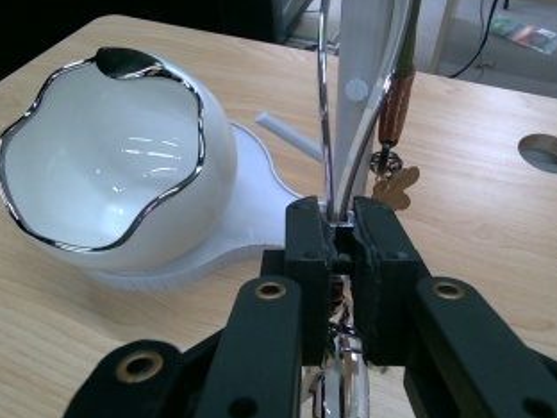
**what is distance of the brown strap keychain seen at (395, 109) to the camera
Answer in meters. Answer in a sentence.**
From the lens, the brown strap keychain seen at (395, 109) is about 0.172 meters away.

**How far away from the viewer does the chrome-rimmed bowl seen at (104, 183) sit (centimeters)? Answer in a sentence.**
The chrome-rimmed bowl seen at (104, 183) appears at a camera distance of 28.3 centimeters.

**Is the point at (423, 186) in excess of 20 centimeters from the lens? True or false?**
true

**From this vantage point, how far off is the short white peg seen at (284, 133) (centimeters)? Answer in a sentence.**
Seen from the camera, the short white peg seen at (284, 133) lies at a depth of 20.1 centimeters.

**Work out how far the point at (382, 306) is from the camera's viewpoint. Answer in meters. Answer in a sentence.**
Looking through the camera, the point at (382, 306) is about 0.077 meters away.

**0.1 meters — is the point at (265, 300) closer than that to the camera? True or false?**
true

